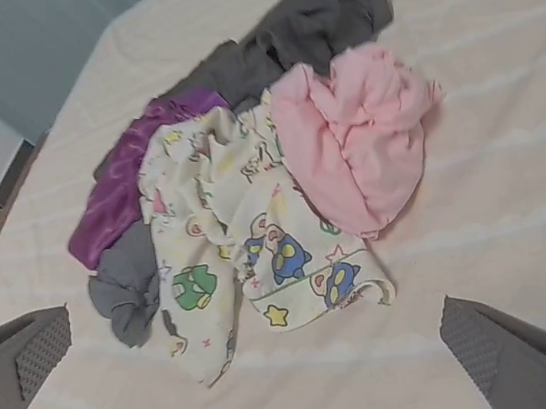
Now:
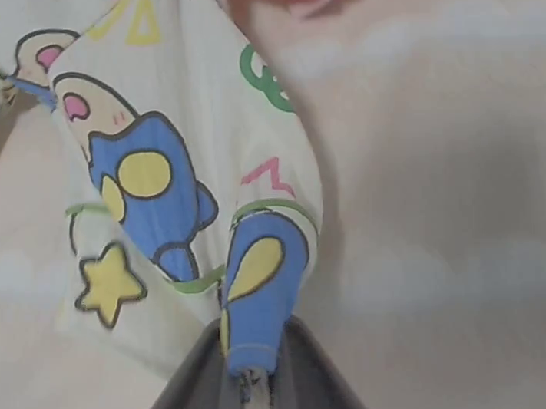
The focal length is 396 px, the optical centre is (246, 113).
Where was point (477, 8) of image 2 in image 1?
[439, 234]
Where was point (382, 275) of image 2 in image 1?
[400, 341]
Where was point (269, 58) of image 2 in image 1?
[358, 261]
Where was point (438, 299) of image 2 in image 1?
[419, 349]
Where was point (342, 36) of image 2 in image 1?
[386, 251]
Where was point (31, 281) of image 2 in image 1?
[266, 358]
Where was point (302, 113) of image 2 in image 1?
[371, 284]
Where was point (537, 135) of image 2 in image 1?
[458, 287]
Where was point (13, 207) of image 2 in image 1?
[253, 329]
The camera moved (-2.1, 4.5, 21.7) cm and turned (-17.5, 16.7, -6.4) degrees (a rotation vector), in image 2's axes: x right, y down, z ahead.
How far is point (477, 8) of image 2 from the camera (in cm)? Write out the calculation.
In image 1: (439, 234)
Lens distortion: too large to triangulate
Estimated depth ≈ 11.5 cm
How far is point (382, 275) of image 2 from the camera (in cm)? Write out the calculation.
In image 1: (400, 341)
Lens distortion: too large to triangulate
Estimated depth ≈ 9.3 cm
